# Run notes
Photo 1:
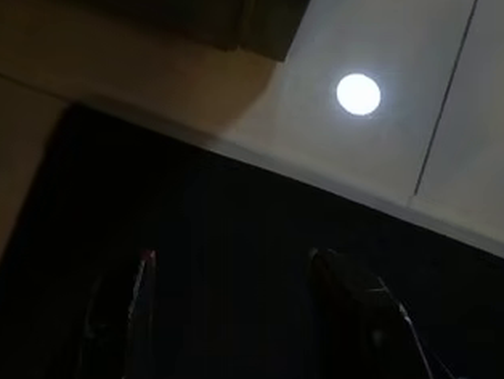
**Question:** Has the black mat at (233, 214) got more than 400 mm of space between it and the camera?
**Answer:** yes

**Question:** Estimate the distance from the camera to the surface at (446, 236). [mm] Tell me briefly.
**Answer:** I'd say 743 mm.

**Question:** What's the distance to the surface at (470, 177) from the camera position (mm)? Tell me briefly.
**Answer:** Roughly 763 mm.

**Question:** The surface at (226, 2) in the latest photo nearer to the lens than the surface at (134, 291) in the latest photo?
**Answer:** no

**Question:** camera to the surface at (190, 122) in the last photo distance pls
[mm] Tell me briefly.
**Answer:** About 745 mm from the camera.

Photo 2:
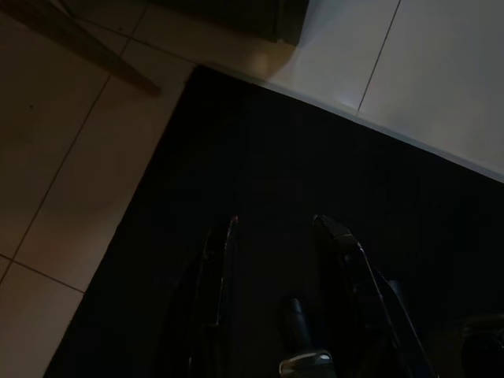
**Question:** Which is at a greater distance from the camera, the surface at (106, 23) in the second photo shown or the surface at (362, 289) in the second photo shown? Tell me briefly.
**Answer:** the surface at (106, 23) in the second photo shown

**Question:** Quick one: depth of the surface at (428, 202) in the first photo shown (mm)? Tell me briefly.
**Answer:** About 749 mm from the camera.

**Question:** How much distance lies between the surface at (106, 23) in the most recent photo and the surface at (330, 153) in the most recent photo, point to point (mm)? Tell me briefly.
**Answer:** It's about 670 mm.

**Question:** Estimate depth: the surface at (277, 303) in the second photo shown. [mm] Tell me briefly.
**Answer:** Estimated at 659 mm.

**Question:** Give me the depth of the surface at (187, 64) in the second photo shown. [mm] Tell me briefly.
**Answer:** It's 794 mm away.

